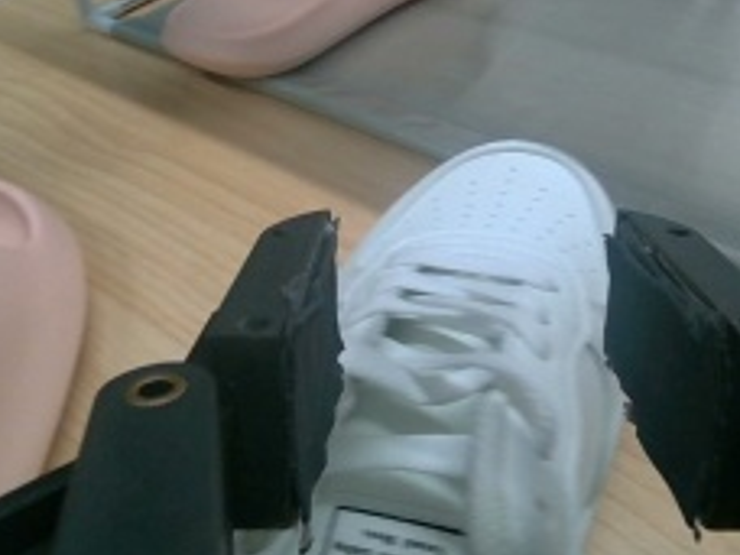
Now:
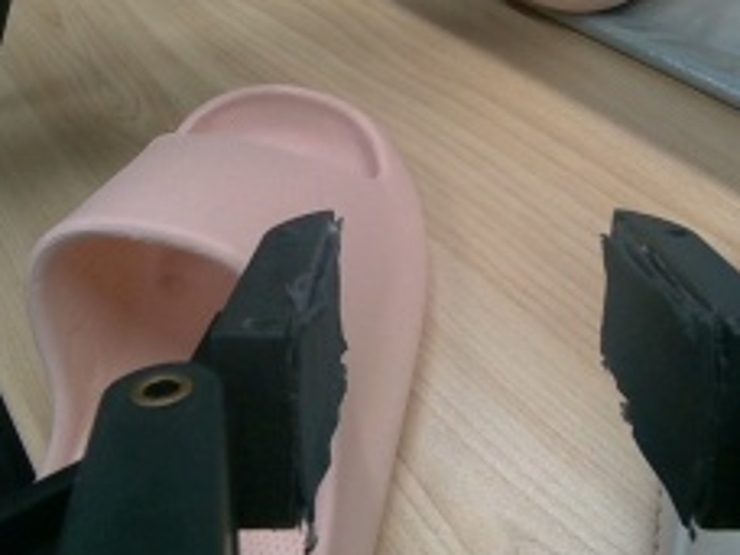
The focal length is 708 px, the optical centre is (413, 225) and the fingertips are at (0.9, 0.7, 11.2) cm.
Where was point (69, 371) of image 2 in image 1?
out of view
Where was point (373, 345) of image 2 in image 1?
[0, 395]
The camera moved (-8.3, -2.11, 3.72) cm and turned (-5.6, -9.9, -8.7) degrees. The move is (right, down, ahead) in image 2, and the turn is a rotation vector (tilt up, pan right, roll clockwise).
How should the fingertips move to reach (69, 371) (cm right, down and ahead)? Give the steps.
Match in image 1: out of view, so can't triangulate
Depth ≈ 19.6 cm
Right of the camera = (x − centre x) × depth / focal length = (69 − 413) × 19.6 / 708 = -9.5 cm
Down from the camera = (y − centre y) × depth / focal length = (371 − 225) × 19.6 / 708 = 4.0 cm
From the fingertips = (right, down, depth) − fingertips = (-9.5, 4.0, 19.6) − (0.9, 0.7, 11.2) = (-10.4, 3.3, 8.4) cm
Between the fingers? no
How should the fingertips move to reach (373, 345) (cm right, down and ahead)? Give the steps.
Match in image 1: (0, 395)
Lens distortion: small
Corrected for the turn = (0, 395) rotated by (5.6, 9.9, 8.7) degrees = (141, 264)
Parallax in x = 141 − 373 = -232 px
Pixels from centre = 141 − 413 = -272 px
Depth = (focal length × move right − pixels from centre × move ahead) / parallax = (708 × (-8.3) − (-272) × 3.72) / (-232) = (-5876.4 − (-1011.84)) / (-232) = -4864.56 / (-232) = 21.0 cm
Right of the camera = (x − centre x) × depth / focal length = (373 − 413) × 21.0 / 708 = -1.2 cm
Down from the camera = (y − centre y) × depth / focal length = (345 − 225) × 21.0 / 708 = 3.6 cm
From the fingertips = (right, down, depth) − fingertips = (-1.2, 3.6, 21.0) − (0.9, 0.7, 11.2) = (-2.1, 2.9, 9.8) cm
Between the fingers? no
